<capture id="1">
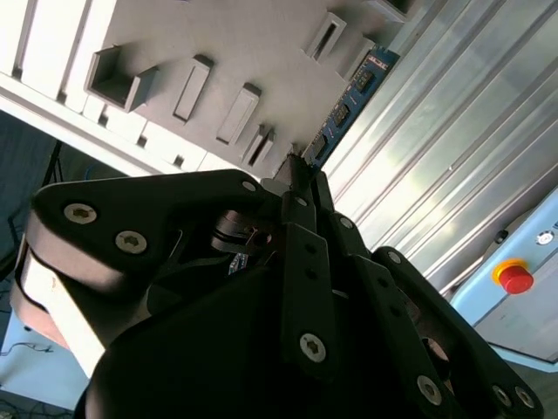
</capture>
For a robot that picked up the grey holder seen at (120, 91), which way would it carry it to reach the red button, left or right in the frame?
right
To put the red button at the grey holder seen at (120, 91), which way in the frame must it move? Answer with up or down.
up
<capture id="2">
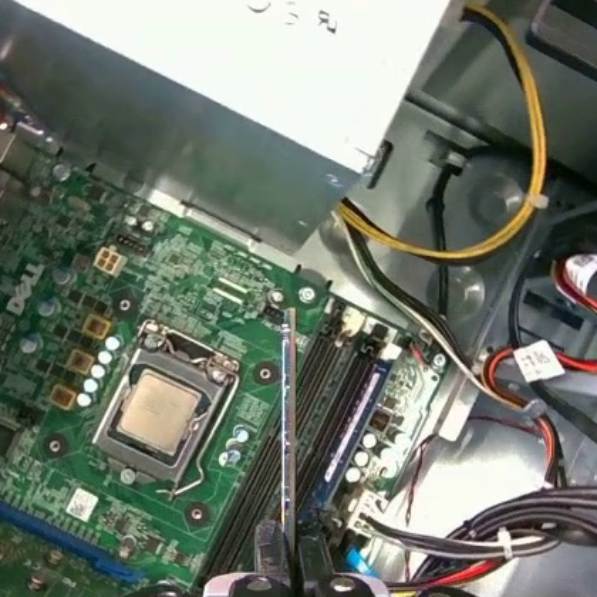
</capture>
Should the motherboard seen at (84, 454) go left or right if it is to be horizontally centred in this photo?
right
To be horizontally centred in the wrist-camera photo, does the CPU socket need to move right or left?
right
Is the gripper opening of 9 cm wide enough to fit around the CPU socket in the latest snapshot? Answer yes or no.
Yes.
